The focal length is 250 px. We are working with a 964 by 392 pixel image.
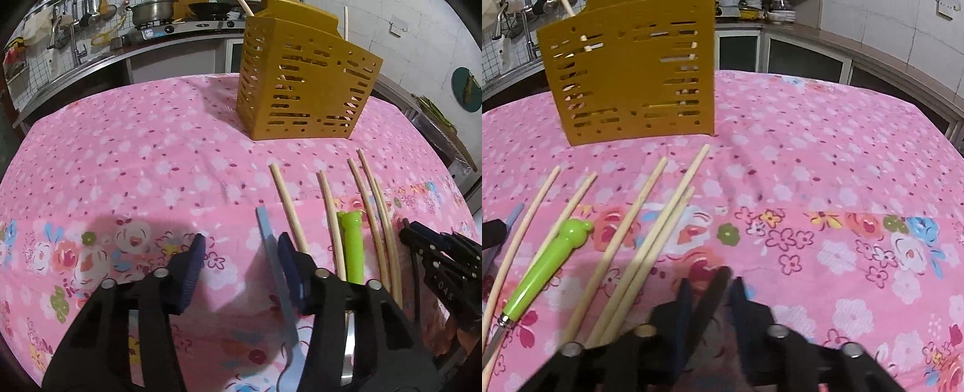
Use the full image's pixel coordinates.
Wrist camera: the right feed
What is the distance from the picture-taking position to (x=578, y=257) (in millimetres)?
131

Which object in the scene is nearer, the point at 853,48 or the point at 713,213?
the point at 713,213

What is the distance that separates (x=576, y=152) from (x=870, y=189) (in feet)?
0.88

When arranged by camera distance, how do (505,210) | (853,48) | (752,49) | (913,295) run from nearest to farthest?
(913,295) < (505,210) < (853,48) < (752,49)

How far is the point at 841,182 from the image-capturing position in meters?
0.18

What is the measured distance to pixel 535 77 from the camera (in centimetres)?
72.1

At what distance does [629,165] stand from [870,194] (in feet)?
0.65

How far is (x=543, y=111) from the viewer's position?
0.29 meters

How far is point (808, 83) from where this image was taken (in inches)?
13.79

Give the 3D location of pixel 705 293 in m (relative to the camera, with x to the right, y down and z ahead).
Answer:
(-0.009, 0.049, 0.117)

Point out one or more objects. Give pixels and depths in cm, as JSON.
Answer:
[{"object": "green-handled spoon", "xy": [549, 266], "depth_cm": 11.6}, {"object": "dark slim handle", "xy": [714, 298], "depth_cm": 11.4}]

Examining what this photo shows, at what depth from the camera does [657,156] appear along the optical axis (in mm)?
199

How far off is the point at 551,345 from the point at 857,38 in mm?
1786

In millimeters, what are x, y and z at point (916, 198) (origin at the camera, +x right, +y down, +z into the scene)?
(183, -4, 181)

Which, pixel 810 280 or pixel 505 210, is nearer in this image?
pixel 810 280

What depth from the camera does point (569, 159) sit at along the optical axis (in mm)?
200

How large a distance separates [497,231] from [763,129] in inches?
9.72

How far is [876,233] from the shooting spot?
0.15m
